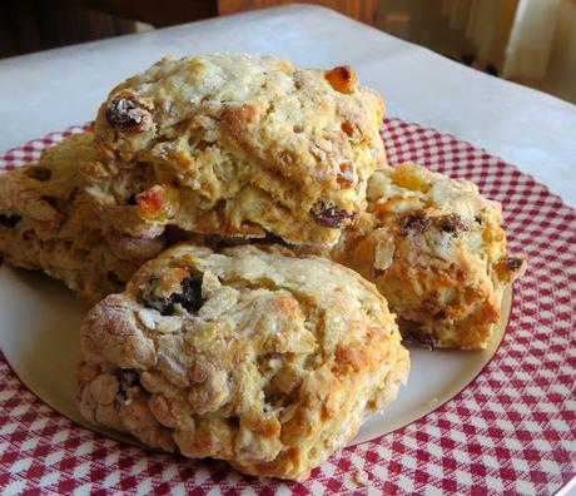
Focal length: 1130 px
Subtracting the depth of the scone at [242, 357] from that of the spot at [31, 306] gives 6.6cm.
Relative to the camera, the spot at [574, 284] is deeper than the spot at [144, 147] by 5.1cm.
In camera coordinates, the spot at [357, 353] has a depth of 26.9cm.
